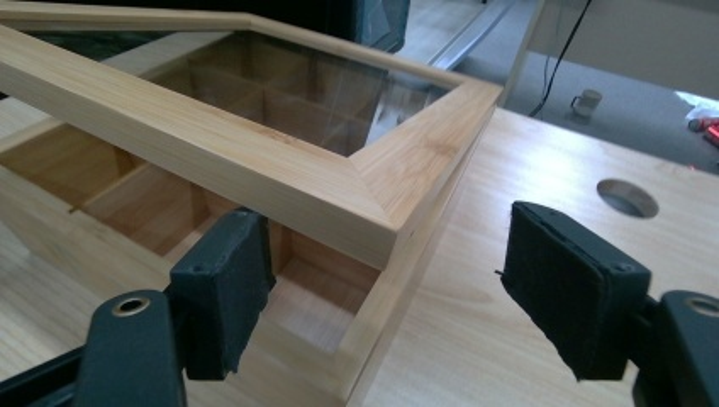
### closest to cam between the surface at (x=284, y=39) and the raised lid located at (x=255, y=156)? Answer "not visible" if you can't see it.
the raised lid located at (x=255, y=156)

### Compute the depth of the surface at (x=660, y=46) in camera coordinates. [inches] Round it.
about 48 inches

### How big is the depth gap between the surface at (x=433, y=56) and the surface at (x=646, y=312) in inches? Round it.
about 78 inches

